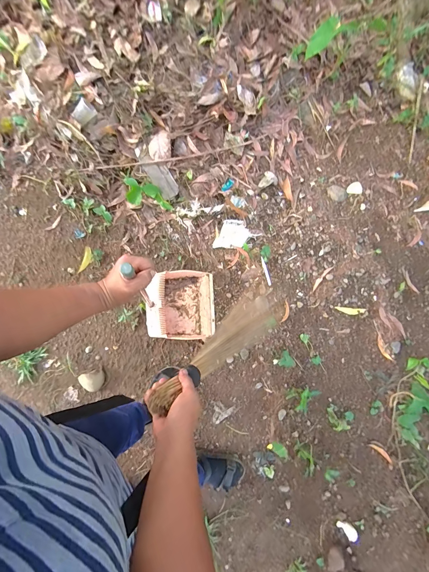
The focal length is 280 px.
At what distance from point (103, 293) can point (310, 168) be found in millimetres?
1146

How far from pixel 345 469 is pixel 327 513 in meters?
0.168

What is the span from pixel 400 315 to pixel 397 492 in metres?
0.650

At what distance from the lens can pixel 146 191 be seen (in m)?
1.178

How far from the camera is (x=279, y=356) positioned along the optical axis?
1.101m

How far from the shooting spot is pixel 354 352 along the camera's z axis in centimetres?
111.4

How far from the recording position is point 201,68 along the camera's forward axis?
1177 mm

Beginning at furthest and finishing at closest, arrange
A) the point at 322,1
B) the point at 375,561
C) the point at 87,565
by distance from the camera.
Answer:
the point at 322,1, the point at 375,561, the point at 87,565

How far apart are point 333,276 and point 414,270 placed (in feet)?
1.148

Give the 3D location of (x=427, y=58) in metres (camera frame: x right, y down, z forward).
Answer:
(0.922, -0.984, 1.196)

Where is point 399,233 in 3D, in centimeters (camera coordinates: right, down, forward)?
(80.0, -22.8, 119.6)

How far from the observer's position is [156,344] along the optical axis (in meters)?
1.145

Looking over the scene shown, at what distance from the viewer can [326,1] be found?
3.818 feet

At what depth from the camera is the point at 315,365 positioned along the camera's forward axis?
110.6cm

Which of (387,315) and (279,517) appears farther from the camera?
(387,315)

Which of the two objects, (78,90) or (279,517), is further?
(78,90)

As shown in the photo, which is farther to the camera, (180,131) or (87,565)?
(180,131)

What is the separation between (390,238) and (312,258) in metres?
0.352

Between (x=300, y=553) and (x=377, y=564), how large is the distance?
28.3 centimetres

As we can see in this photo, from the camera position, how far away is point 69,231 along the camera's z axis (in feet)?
3.937

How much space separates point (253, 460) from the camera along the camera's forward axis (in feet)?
3.392

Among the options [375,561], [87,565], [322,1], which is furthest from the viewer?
[322,1]

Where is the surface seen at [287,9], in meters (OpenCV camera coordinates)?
(0.311, -1.172, 1.175)
